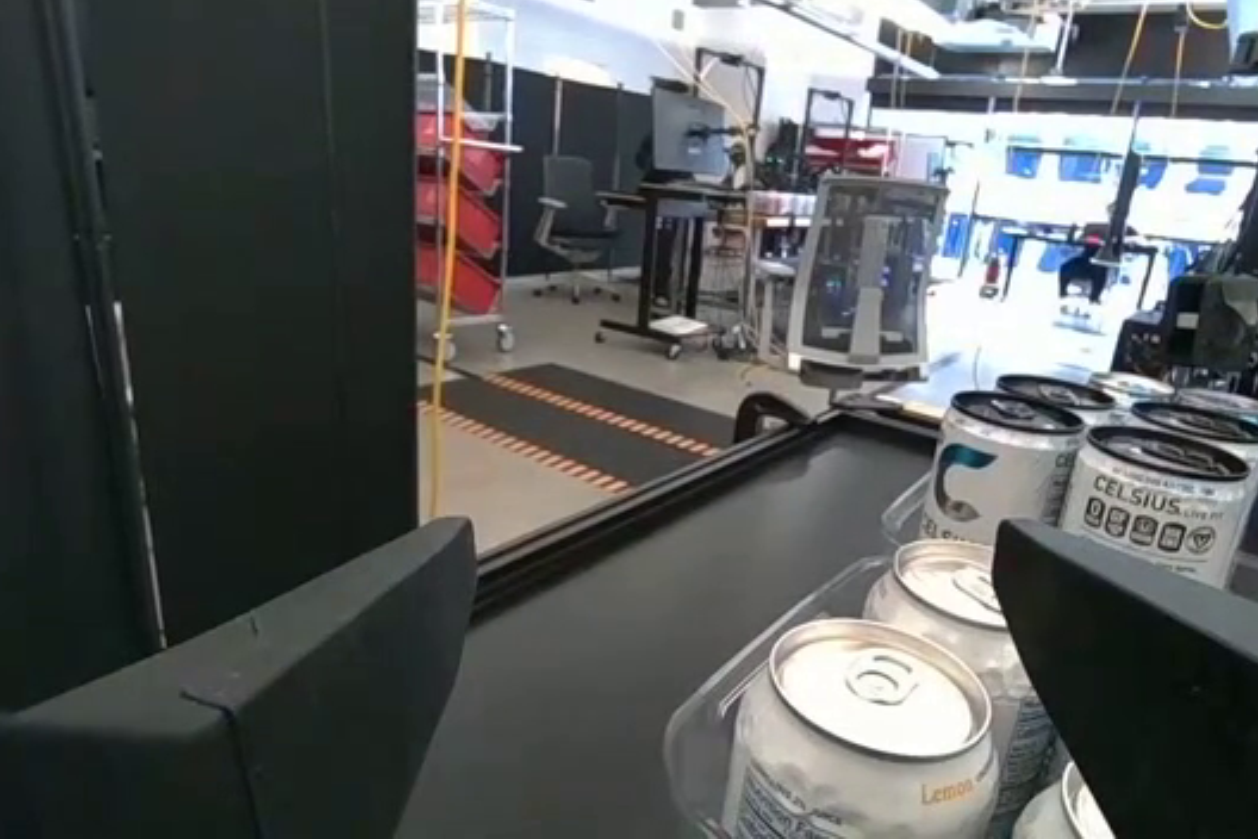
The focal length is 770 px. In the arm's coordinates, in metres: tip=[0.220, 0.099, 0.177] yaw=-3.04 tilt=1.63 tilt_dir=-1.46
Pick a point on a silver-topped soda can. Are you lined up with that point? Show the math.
Silver-topped soda can: pixel (861, 740)
Where the gripper would land if it went straight down: below the image
Offset right in the image ≈ 0.035 m
Offset up in the image ≈ 0.043 m
Image right, in the arm's axes = (cos(yaw), sin(yaw)) = (cos(-3.04), sin(-3.04)) = (-0.995, -0.101)
Image up, in the arm's axes = (-sin(yaw), cos(yaw)) = (0.101, -0.995)
Move = offset right · image right + offset up · image up = 0.035 · (-0.995, -0.101) + 0.043 · (0.101, -0.995) = (-0.030, -0.046) m
Goal = tip + move = (0.220, 0.099) + (-0.030, -0.046) = (0.190, 0.053) m
Distance to move = √((-0.030)² + (-0.046)²) = 0.055 m
Lined up (within 0.02 m)? 0.055 ≥ 0.02, so no
